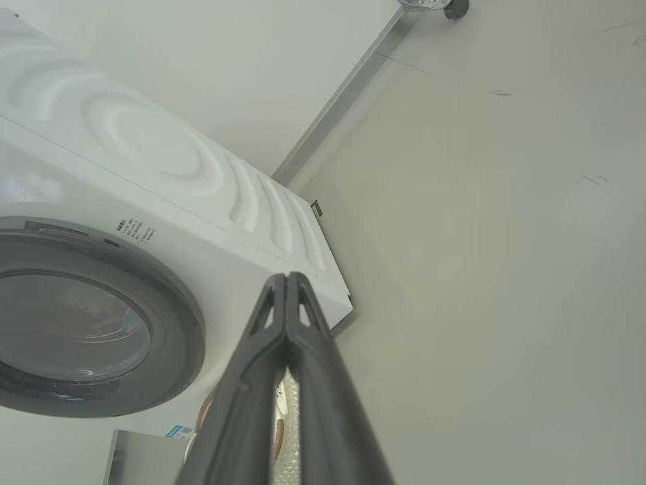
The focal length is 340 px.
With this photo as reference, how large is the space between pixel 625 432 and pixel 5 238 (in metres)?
0.702

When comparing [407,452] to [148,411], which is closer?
[407,452]

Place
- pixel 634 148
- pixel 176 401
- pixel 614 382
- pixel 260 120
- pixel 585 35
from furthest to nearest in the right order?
pixel 260 120 > pixel 176 401 > pixel 585 35 > pixel 634 148 > pixel 614 382

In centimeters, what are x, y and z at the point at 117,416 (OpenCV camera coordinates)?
(-44.6, 38.2, 68.6)

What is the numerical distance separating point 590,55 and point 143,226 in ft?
2.430

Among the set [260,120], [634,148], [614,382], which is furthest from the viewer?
[260,120]

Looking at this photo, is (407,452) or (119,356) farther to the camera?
(119,356)

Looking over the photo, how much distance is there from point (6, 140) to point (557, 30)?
2.899 ft

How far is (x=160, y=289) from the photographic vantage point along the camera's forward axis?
0.456m

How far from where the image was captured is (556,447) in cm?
37.3

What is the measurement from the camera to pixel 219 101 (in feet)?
3.109

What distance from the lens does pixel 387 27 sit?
971 mm

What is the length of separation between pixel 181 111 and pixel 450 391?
36.95 inches

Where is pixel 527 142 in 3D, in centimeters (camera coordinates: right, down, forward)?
(33.5, -16.5, 58.1)

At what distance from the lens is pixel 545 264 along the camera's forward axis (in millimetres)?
473

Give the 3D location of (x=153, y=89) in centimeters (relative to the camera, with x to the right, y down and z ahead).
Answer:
(-46.6, -42.3, 87.5)

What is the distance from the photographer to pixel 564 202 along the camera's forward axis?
19.37 inches

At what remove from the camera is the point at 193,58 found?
86.8cm

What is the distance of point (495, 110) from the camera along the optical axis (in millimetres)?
666

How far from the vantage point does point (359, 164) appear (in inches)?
36.80

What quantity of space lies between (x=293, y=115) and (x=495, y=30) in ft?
1.802

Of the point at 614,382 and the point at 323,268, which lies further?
the point at 323,268

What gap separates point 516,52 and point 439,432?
71.1 centimetres
